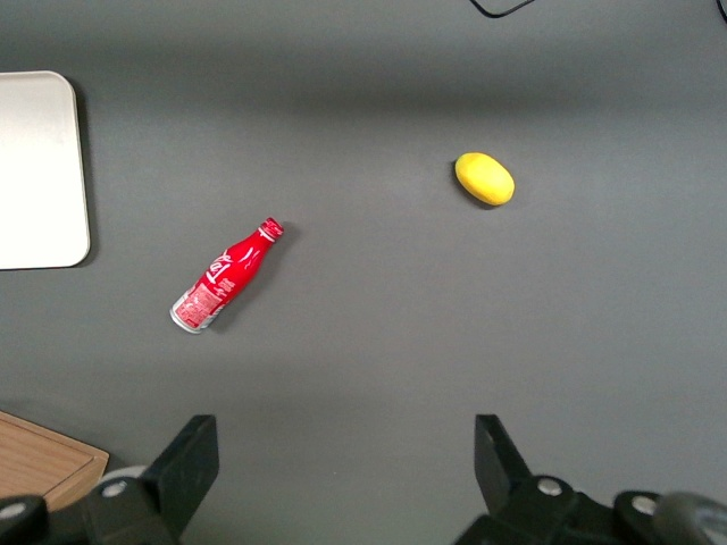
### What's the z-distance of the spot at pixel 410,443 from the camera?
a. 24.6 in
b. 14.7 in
a.

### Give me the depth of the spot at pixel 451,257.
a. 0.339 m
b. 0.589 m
b.

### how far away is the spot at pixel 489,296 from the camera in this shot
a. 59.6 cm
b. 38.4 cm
a.

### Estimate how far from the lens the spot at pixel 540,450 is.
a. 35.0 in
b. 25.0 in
b.

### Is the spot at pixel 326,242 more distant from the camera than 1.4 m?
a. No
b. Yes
a.

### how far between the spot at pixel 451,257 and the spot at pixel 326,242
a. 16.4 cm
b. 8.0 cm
a.

